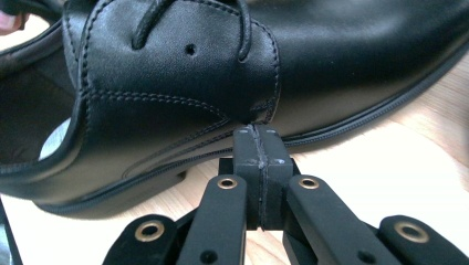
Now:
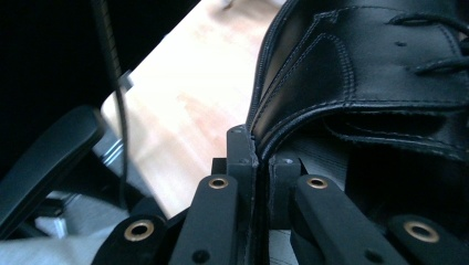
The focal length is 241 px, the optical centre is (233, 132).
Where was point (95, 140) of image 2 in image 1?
out of view
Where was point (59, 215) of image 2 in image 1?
out of view
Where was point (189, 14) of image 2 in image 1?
out of view
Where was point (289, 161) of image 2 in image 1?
on the gripper
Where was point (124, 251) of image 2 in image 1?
on the gripper
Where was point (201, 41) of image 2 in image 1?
out of view
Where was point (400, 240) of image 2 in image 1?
on the gripper
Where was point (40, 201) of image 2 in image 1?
out of view
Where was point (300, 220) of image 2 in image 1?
on the gripper
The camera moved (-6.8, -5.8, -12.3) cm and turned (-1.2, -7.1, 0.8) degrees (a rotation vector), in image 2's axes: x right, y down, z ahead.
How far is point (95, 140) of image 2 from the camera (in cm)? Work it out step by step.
Match in image 1: out of view, so can't triangulate
Depth ≈ 36.9 cm
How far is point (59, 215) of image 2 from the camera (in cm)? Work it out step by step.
Match in image 1: out of view, so can't triangulate
Depth ≈ 128.5 cm
